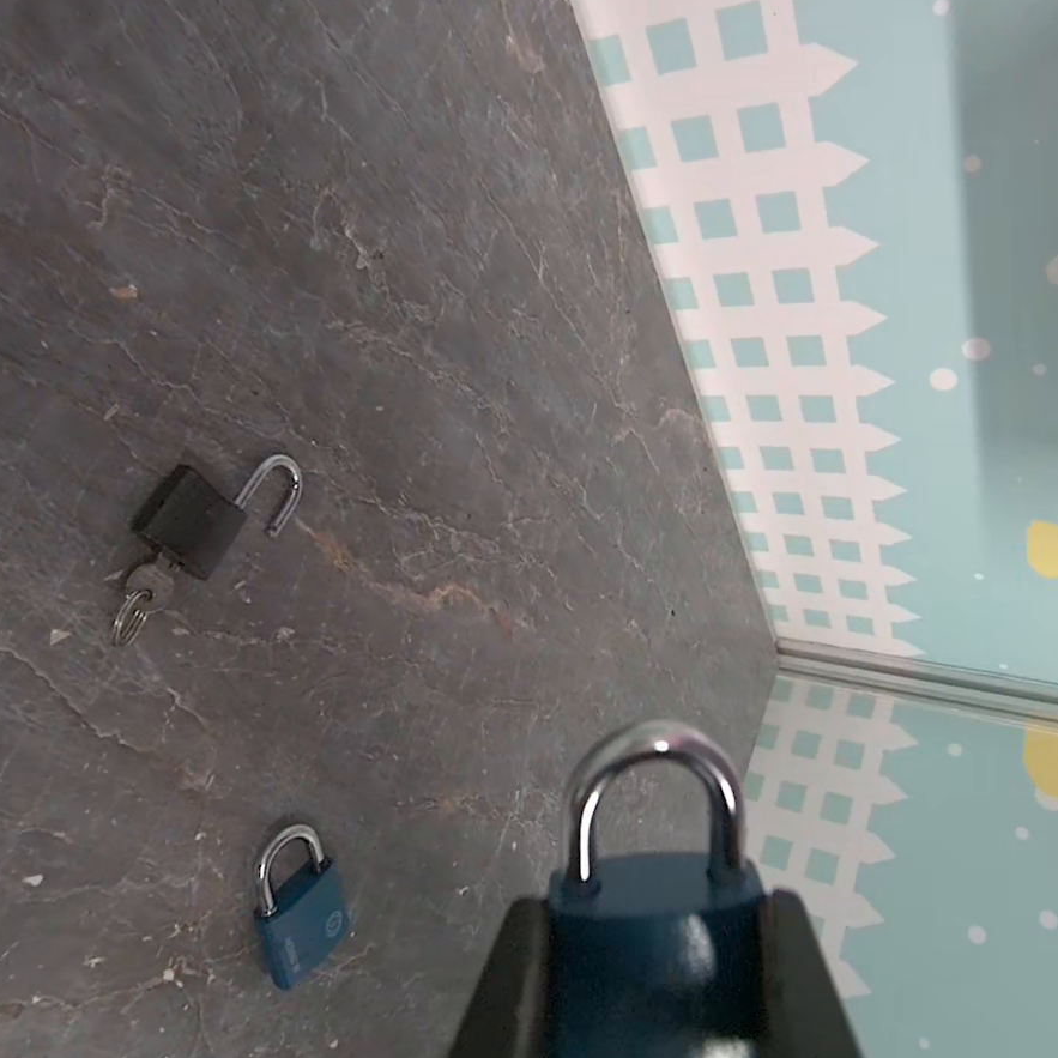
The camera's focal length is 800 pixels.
Camera-relative depth: does the silver shackle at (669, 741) move closer or farther to get to the smaller blue padlock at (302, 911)?

farther

Which side of the image would the smaller blue padlock move toward on its way to the silver shackle, the left or the right?

right

To head to the smaller blue padlock, should the silver shackle move down or up in the image?

down

